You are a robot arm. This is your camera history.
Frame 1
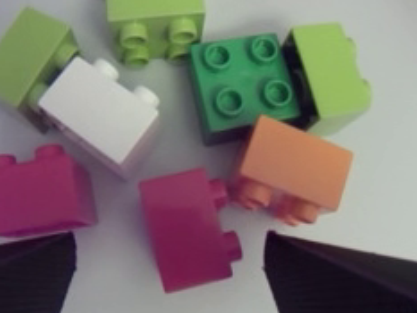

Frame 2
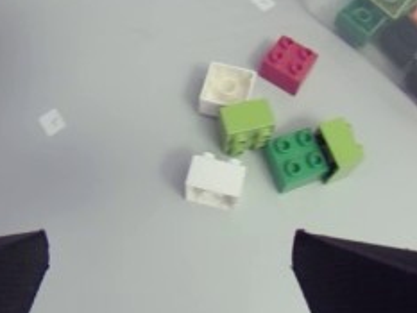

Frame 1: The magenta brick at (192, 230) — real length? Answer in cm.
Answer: 3.1 cm
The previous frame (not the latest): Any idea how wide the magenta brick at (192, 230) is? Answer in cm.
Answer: 2.0 cm
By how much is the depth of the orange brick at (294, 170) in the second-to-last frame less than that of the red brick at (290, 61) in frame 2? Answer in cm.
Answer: 16.7 cm
